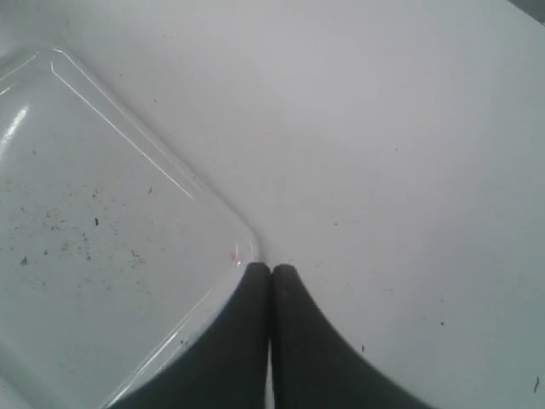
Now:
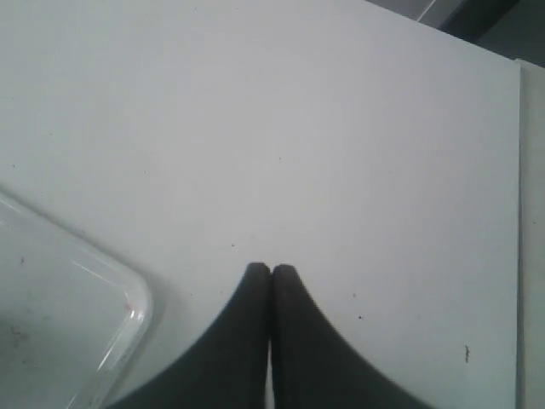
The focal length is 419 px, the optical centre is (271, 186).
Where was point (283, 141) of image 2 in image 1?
[406, 130]
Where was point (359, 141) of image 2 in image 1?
[482, 147]
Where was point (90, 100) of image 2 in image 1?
[232, 51]
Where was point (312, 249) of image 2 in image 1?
[413, 245]
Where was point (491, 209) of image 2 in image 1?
out of view
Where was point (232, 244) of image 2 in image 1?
[338, 222]
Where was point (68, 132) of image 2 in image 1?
[208, 78]
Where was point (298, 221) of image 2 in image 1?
[405, 215]
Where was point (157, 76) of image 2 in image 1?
[298, 39]
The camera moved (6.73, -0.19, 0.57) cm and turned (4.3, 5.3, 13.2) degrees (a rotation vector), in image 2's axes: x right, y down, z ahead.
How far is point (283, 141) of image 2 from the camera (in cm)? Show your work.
Same point in image 1: (406, 130)
Lens distortion: small
Corrected for the turn = (406, 130) rotated by (-4.3, -5.3, -13.2) degrees = (351, 138)
Parallax in x = 351 - 283 = 68 px
Pixels from centre = 351 - 271 = 80 px
Depth = (focal length × move right - pixels from centre × move ahead) / parallax = (419 × 6.73 - 80 × 0.57) / 68 = (2819.87 - 45.6) / 68 = 2774.27 / 68 = 40.8 cm
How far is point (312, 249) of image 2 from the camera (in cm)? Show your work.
Same point in image 1: (413, 245)
Lens distortion: small
Corrected for the turn = (413, 245) rotated by (-4.3, -5.3, -13.2) degrees = (386, 246)
Parallax in x = 386 - 312 = 74 px
Pixels from centre = 386 - 271 = 115 px
Depth = (focal length × move right - pixels from centre × move ahead) / parallax = (419 × 6.73 - 115 × 0.57) / 74 = (2819.87 - 65.55) / 74 = 2754.32 / 74 = 37.2 cm
